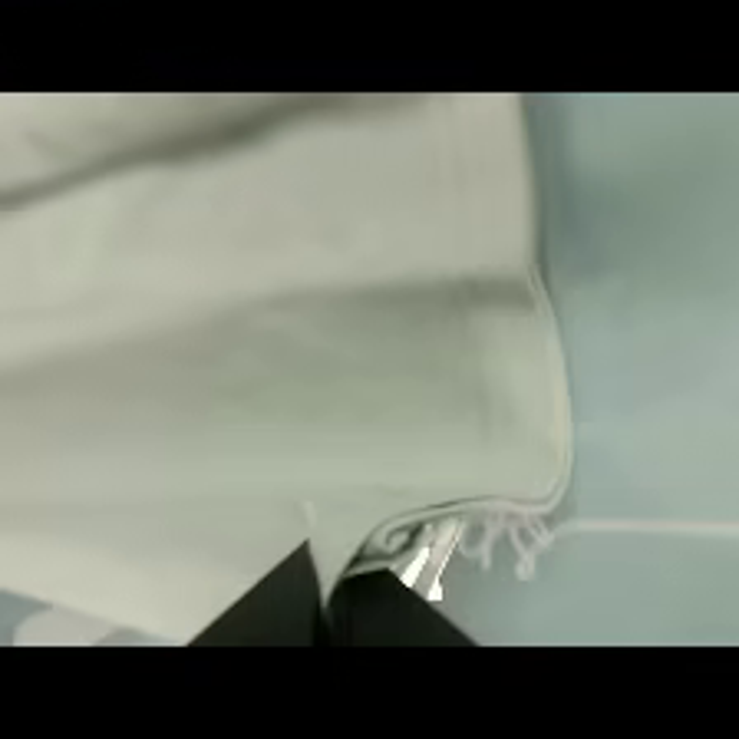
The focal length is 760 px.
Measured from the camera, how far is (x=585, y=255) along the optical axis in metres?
0.191

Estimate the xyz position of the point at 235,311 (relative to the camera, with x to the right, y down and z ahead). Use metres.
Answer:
(-0.028, -0.033, 0.252)

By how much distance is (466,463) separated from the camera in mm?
235

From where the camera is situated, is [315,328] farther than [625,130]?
Yes

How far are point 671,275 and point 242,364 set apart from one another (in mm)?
136

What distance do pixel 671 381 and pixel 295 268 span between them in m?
0.112

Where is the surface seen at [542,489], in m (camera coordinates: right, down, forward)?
(0.066, 0.024, 0.224)

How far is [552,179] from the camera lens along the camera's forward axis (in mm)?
188

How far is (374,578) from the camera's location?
0.163 m

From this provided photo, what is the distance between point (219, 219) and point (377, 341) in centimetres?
6.4

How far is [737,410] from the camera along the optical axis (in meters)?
0.188

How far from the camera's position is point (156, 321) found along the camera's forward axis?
0.878ft

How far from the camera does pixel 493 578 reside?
248 mm

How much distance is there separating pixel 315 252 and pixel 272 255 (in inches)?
0.61

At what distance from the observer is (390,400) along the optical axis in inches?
9.42

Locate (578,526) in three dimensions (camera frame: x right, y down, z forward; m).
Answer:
(0.077, 0.034, 0.225)

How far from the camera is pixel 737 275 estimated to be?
175 mm

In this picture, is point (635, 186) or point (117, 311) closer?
point (635, 186)

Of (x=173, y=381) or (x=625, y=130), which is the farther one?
(x=173, y=381)

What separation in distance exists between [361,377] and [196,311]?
0.063 m
